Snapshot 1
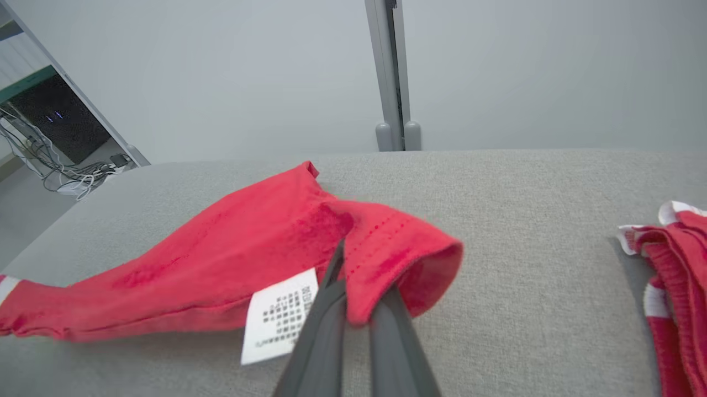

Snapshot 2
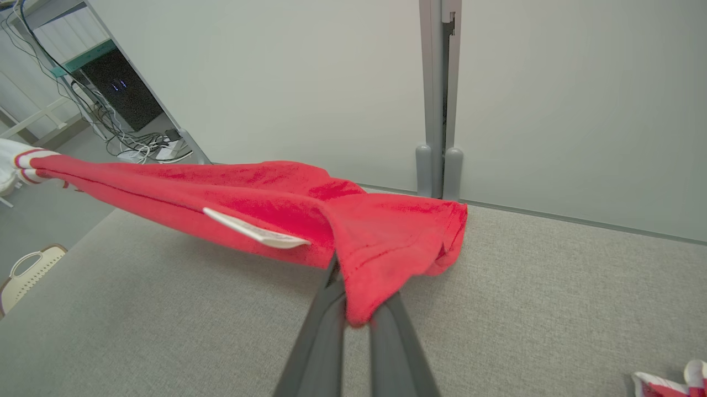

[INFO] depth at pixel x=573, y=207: 60cm.
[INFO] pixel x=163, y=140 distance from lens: 151cm.
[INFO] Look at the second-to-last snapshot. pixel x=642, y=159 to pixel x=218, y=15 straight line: 78cm.
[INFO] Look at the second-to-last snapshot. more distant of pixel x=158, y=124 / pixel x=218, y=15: Pixel x=158, y=124.
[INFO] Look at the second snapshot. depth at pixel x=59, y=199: 150cm.
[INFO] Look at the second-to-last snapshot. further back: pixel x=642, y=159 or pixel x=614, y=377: Pixel x=642, y=159.
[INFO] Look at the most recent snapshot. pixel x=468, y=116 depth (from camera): 55cm.
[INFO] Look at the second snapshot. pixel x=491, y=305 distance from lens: 25cm.
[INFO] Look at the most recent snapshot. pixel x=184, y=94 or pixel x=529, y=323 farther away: Pixel x=184, y=94.
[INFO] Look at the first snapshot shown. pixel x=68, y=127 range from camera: 152cm.
